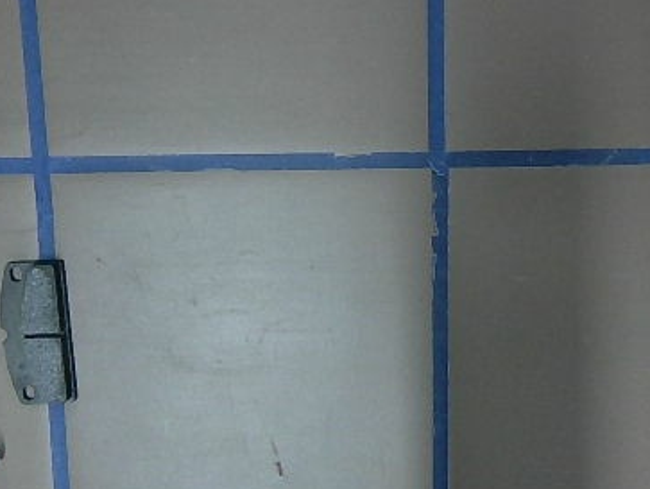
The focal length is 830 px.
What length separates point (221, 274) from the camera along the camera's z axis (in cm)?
51.7

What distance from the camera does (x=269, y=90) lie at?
50.0 cm

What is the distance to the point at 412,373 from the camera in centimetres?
51.9

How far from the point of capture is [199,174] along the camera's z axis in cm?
50.9

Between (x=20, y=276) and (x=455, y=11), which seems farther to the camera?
(x=20, y=276)

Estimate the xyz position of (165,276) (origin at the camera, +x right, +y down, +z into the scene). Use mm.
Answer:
(-98, 20, 519)

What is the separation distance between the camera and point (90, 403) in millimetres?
533

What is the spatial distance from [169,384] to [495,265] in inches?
8.52

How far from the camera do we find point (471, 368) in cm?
51.7

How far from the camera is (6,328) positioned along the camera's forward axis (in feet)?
1.722

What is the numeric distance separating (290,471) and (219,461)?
4.6 centimetres

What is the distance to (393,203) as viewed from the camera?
50.5cm

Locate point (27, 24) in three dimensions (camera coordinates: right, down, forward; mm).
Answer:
(-174, -130, 502)

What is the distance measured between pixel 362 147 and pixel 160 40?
135 millimetres

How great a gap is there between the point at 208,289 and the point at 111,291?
0.195ft

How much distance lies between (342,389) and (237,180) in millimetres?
146

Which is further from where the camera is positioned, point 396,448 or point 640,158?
point 396,448

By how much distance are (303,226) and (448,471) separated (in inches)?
7.18

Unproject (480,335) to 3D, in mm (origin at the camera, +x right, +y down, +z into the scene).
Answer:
(97, 57, 513)

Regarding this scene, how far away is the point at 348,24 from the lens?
49.2cm
